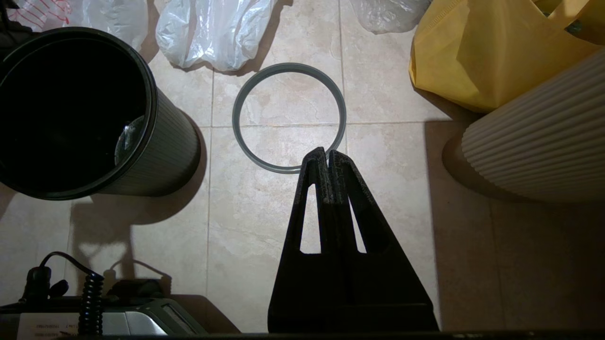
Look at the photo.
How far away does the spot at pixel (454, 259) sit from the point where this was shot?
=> 638 millimeters from the camera.
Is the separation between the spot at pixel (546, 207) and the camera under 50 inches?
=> yes
